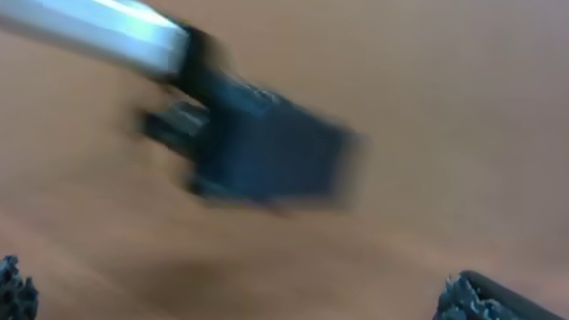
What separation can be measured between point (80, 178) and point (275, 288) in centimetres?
52.1

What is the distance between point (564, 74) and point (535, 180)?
0.444 feet

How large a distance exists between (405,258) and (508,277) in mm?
118

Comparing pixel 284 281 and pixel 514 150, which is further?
pixel 514 150

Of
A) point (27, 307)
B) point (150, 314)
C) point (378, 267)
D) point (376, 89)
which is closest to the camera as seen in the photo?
point (27, 307)

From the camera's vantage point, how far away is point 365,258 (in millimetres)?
581

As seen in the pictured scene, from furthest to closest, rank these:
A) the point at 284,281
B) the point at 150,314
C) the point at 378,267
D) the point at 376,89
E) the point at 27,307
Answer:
the point at 376,89 → the point at 378,267 → the point at 284,281 → the point at 150,314 → the point at 27,307

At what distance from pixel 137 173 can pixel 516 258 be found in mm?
666

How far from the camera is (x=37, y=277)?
52.5cm

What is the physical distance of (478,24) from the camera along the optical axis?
1.735 ft

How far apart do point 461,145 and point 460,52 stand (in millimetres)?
123

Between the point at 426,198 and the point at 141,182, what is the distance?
0.525 meters

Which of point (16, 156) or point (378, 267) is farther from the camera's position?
point (16, 156)

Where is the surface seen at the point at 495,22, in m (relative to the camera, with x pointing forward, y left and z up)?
(0.519, -0.252, 0.165)

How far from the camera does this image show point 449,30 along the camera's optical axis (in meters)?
0.547

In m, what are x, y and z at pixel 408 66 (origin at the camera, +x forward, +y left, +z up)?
(0.587, -0.168, 0.128)

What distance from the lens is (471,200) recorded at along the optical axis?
0.606m

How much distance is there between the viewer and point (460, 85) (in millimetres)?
564

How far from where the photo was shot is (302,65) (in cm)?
66.1

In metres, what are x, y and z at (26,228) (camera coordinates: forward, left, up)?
(0.657, 0.419, -0.112)

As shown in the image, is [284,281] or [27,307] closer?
[27,307]

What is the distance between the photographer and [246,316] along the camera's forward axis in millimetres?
463

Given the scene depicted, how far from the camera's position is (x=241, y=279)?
0.531 meters
